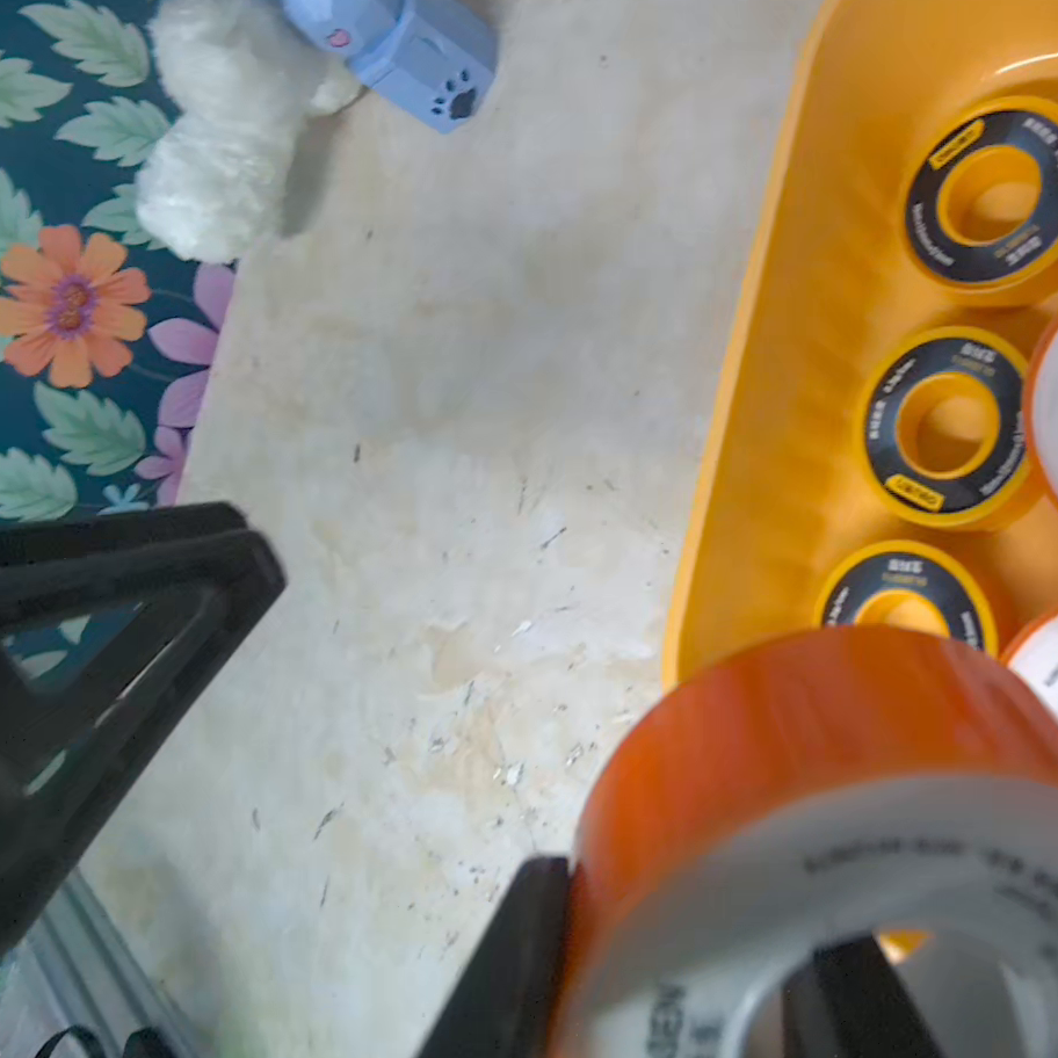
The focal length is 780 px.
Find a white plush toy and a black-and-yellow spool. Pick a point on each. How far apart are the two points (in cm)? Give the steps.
White plush toy: pixel (245, 75), depth ≈ 35.2 cm
Black-and-yellow spool: pixel (941, 408), depth ≈ 22.6 cm
Difference across the image ≈ 30.6 cm
Depth difference = 35.2 − 22.6 = 12.6 cm
Total distance = √(difference across the image² + depth difference²) = √(30.6² + 12.6²) = 33.1 cm
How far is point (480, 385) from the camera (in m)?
0.368
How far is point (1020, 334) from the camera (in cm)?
22.1
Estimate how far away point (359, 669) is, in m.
0.385
